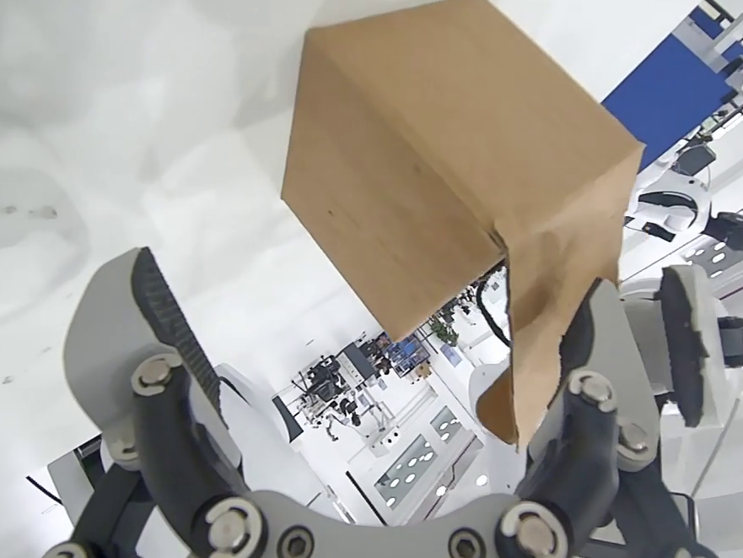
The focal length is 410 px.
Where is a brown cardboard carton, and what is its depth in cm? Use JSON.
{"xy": [444, 148], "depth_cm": 9.9}
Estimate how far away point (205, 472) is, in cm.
6.8
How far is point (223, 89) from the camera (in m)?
0.106
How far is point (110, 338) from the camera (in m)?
0.081
